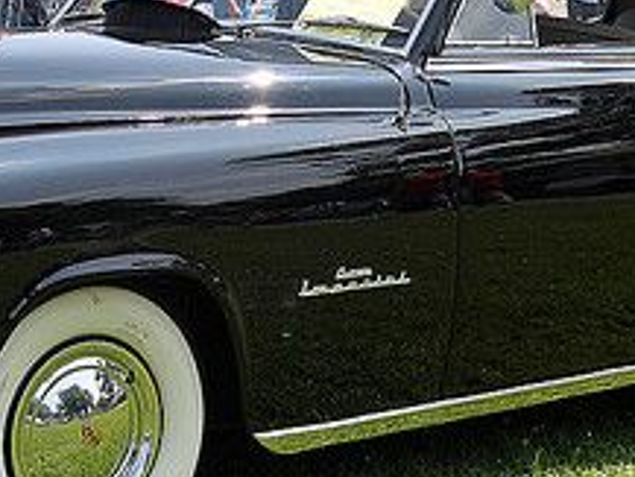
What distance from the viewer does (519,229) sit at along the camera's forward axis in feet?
17.3

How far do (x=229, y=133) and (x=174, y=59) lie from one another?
361 millimetres

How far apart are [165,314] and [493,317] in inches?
41.8

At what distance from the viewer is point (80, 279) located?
14.4 feet

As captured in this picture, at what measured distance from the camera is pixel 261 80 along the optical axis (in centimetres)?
495

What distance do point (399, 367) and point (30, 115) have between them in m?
1.24

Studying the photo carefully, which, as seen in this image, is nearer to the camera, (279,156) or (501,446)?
(279,156)

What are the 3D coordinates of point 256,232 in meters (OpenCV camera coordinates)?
(-0.15, -0.01, 4.71)

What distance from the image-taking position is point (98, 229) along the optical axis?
4.41m

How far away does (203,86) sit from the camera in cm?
487

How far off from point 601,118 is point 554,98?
175mm

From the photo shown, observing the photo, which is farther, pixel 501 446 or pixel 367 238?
pixel 501 446

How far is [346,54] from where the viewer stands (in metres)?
5.28

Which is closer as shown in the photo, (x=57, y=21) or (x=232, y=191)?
(x=232, y=191)

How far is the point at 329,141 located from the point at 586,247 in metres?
0.99

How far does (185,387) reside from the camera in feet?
15.6

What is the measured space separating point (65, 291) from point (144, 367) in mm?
353

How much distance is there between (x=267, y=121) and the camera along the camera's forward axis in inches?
191

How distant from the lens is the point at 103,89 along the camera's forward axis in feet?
15.5

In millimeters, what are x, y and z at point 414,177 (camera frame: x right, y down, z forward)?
(257, -164, 5018)

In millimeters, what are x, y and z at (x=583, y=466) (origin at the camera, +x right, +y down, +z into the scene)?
(818, 701, 5813)
